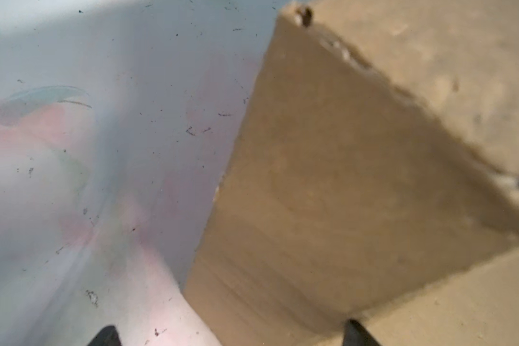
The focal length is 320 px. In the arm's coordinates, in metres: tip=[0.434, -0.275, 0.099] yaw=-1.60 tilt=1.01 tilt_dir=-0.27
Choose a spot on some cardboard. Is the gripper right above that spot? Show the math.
Cardboard: at (418, 144)
Spot straight below the gripper: (163, 339)
Offset right in the image ≈ 0.008 m
Offset up in the image ≈ 0.025 m
Image right, in the arm's axes = (cos(yaw), sin(yaw)) = (cos(-1.60), sin(-1.60)) = (-0.029, -1.000)
Image up, in the arm's axes = (-sin(yaw), cos(yaw)) = (1.000, -0.029)
Move = offset right * image right + offset up * image up = 0.008 * (-0.029, -1.000) + 0.025 * (1.000, -0.029) = (0.025, -0.009) m
New position = tip + move = (0.434, -0.275) + (0.025, -0.009) = (0.459, -0.284) m
Distance to move = sqrt(0.025^2 + (-0.009)^2) = 0.027 m
Lined up (within 0.02 m)? 0.027 >= 0.02, so no
